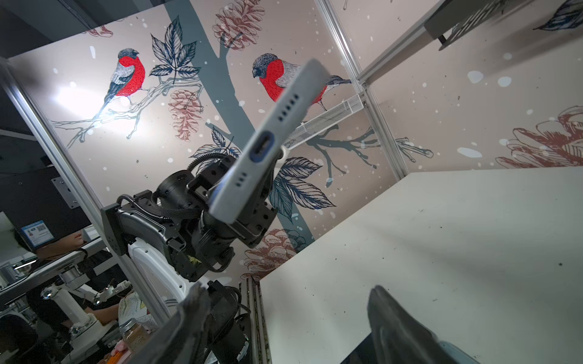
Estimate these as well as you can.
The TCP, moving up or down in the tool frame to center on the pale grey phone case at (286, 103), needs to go 8 centimeters up.
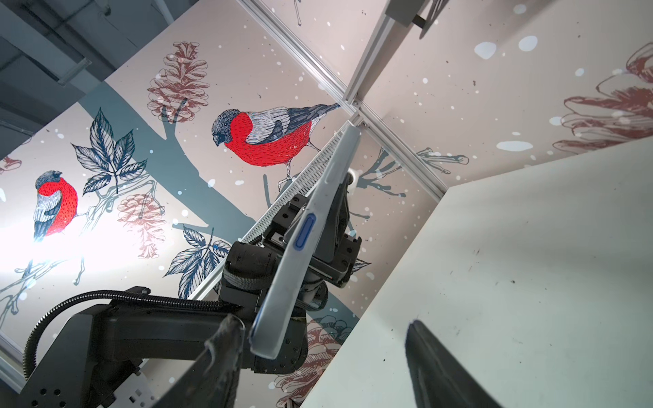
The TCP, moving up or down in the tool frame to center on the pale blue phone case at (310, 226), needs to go 2 centimeters up.
